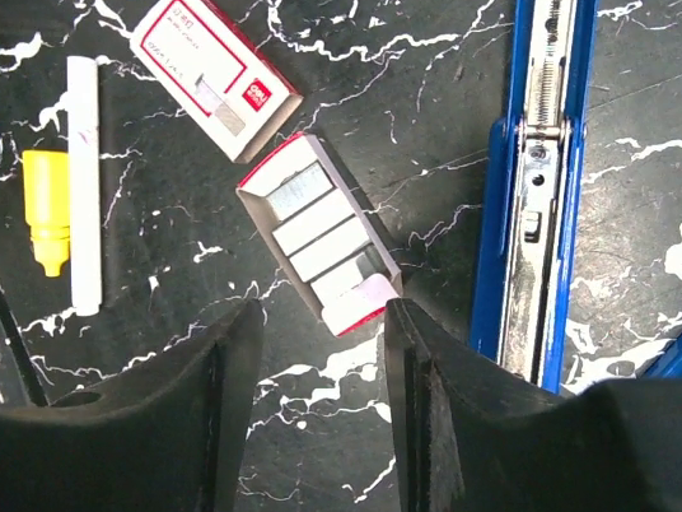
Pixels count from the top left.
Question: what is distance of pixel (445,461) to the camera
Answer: 7.9 cm.

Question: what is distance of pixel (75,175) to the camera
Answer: 23.6 cm.

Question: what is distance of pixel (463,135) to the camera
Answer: 19.0 cm.

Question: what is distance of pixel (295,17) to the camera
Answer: 20.2 cm.

